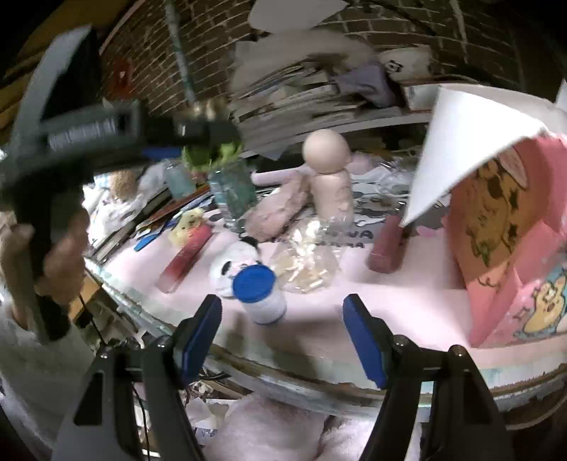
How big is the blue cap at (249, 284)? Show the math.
Actual size ≈ 3.0 cm
Endpoints: (232, 288), (275, 279)
Apparent size = √((275 − 232)² + (288 − 279)²) = 44 px
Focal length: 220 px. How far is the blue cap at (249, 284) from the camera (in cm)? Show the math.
Depth = focal length × actual size ÷ apparent size = 220 × 3.0 ÷ 44 = 15.0 cm
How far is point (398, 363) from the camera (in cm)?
6.3
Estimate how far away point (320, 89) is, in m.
0.31
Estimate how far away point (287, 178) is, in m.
0.26
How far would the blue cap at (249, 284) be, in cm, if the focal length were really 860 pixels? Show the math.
Depth = focal length × actual size ÷ apparent size = 860 × 3.0 ÷ 44 = 58.6 cm
